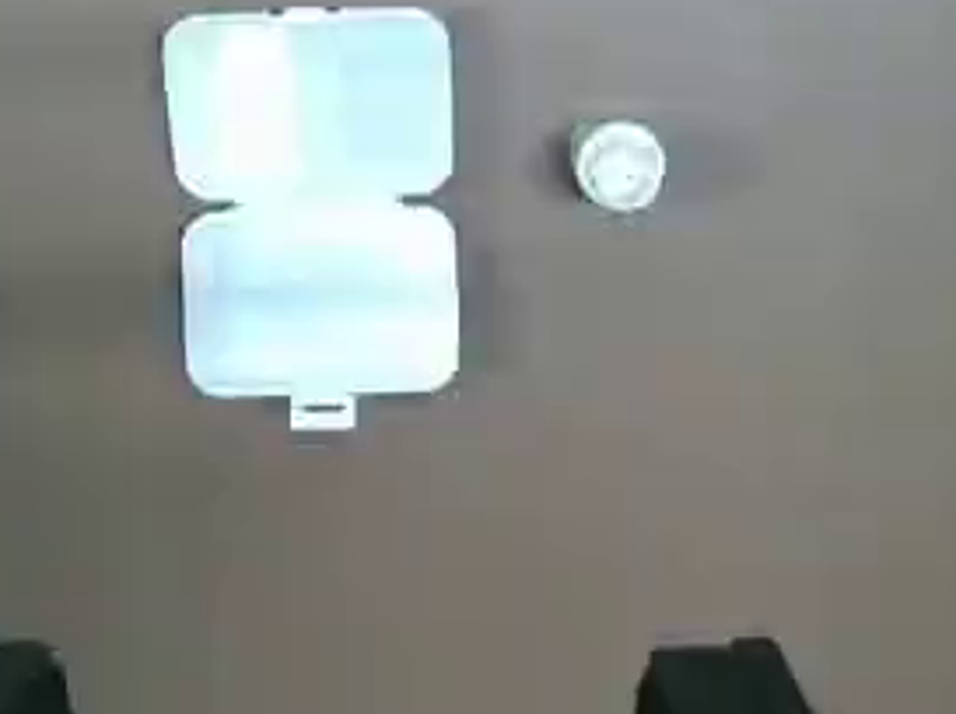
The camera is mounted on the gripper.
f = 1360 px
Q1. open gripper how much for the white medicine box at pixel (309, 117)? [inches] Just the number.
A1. 4.0

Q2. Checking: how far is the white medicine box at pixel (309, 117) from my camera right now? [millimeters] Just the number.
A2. 529

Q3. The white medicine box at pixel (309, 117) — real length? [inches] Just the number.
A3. 6.4

